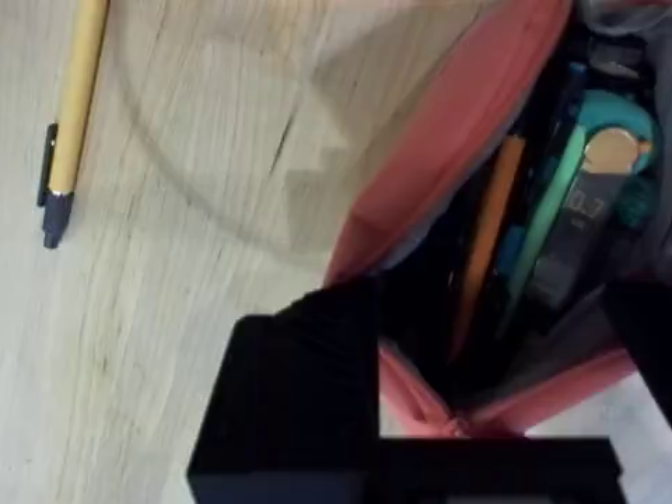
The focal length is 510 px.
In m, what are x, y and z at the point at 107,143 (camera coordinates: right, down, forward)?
(-0.110, -0.052, 0.257)

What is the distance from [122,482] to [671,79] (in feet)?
1.260

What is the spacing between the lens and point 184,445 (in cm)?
33.4

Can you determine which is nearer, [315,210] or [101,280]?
[315,210]

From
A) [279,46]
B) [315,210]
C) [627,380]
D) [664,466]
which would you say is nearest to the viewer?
[279,46]

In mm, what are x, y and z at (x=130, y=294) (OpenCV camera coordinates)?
(-112, 24, 291)

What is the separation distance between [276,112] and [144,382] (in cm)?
18.3

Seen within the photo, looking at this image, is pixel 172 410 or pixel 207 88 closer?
pixel 207 88

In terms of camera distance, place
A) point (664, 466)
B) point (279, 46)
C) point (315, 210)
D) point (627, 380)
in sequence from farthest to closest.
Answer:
point (664, 466), point (627, 380), point (315, 210), point (279, 46)

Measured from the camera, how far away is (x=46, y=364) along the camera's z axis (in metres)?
0.316

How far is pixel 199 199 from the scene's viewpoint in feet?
0.866

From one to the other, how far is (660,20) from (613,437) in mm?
240

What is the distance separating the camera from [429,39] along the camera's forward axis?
0.223m

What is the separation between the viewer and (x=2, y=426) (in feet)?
1.115

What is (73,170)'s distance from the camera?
0.259 metres

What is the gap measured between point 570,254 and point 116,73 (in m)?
0.221

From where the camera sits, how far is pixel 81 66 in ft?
0.778

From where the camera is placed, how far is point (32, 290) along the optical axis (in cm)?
29.6

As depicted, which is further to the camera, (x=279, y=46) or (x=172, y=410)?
(x=172, y=410)

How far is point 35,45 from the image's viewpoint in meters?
0.241

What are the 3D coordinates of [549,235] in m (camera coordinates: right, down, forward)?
(0.096, -0.007, 0.223)

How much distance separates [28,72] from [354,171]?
6.15 inches

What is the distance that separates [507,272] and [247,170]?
13.5 centimetres
